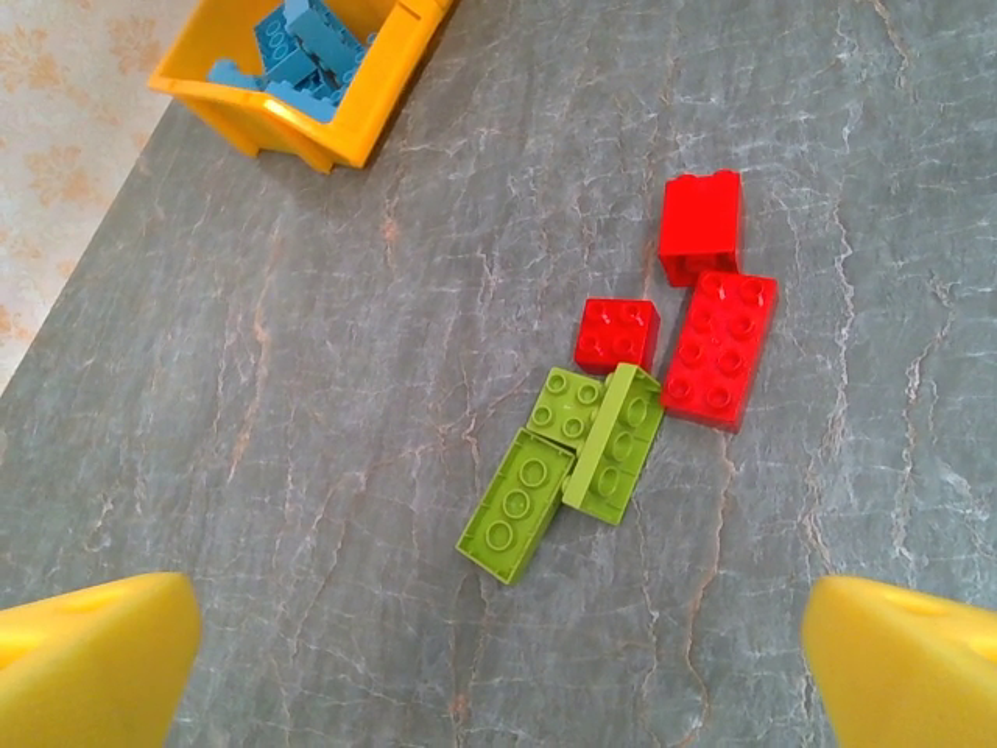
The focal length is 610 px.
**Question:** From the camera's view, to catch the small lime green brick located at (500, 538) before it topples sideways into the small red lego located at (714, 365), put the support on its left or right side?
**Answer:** right

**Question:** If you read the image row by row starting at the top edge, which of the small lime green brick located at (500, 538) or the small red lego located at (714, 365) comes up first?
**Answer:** the small red lego

